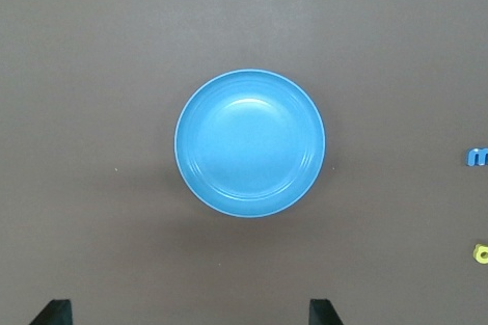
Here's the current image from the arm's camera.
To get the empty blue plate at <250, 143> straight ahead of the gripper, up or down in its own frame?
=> Up.
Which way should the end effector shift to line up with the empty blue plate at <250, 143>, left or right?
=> Right.
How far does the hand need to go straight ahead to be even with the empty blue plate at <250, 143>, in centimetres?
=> 39 cm.
